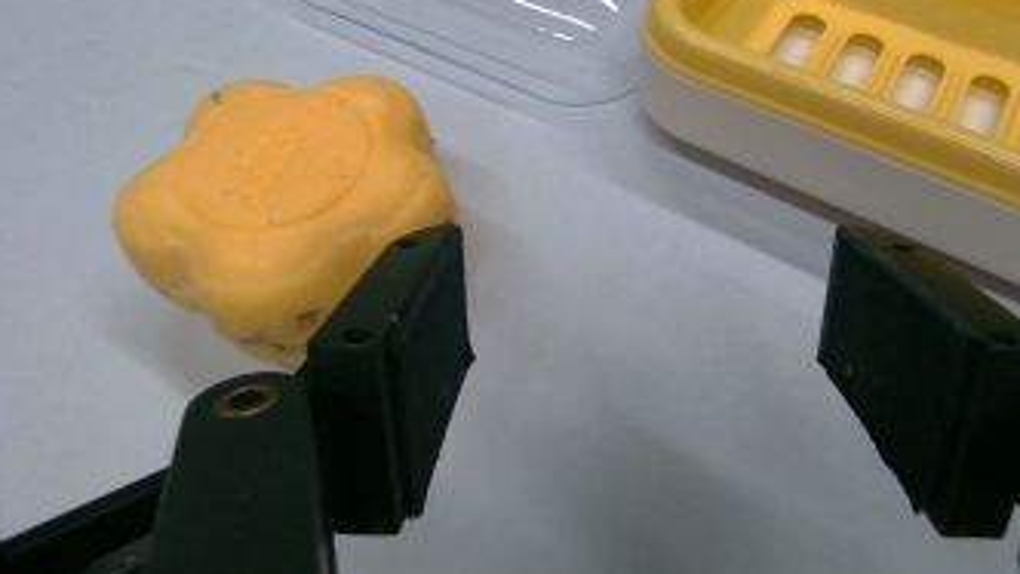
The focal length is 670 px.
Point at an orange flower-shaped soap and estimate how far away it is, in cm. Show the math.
Position in the image: (299, 179)
Endpoints: (179, 303), (400, 86)
Apparent span = √((400 - 179)² + (303 - 86)²) = 310 px
True span ≈ 6.2 cm
Distance from the camera = focal length · true span / apparent span = 670 · 6.2 / 310 = 13.4 cm
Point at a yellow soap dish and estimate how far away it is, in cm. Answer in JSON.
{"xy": [966, 75], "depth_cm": 18.4}
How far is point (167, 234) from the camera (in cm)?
12.2
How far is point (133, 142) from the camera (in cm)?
18.0
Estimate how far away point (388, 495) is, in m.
0.07
